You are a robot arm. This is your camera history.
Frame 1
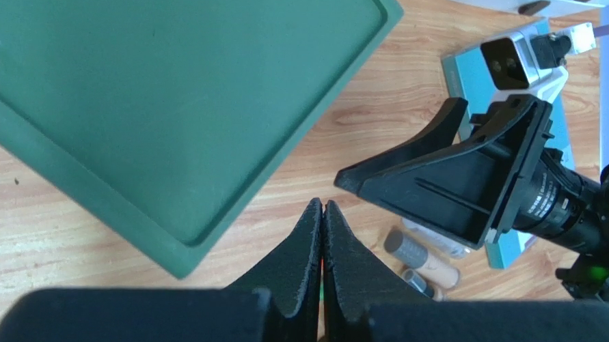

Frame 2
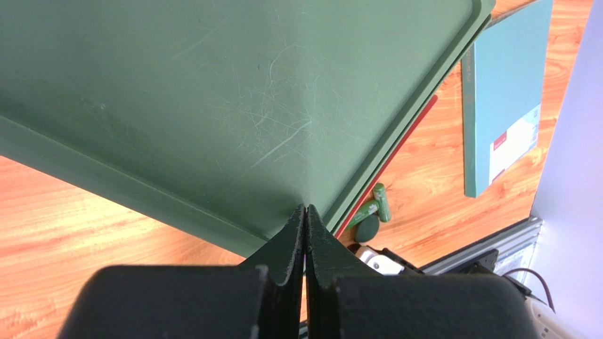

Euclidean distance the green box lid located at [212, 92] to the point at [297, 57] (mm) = 38
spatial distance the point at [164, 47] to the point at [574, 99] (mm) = 870
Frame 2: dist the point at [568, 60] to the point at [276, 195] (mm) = 789
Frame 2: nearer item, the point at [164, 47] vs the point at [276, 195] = point at [164, 47]
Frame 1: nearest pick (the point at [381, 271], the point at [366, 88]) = point at [381, 271]
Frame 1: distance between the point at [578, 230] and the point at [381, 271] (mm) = 274
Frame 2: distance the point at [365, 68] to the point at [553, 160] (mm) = 839
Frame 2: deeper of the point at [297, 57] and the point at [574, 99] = point at [574, 99]
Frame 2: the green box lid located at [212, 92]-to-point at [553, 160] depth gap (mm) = 631
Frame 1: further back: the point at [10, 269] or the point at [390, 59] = point at [390, 59]
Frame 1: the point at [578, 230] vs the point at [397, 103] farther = point at [397, 103]
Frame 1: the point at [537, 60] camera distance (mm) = 294
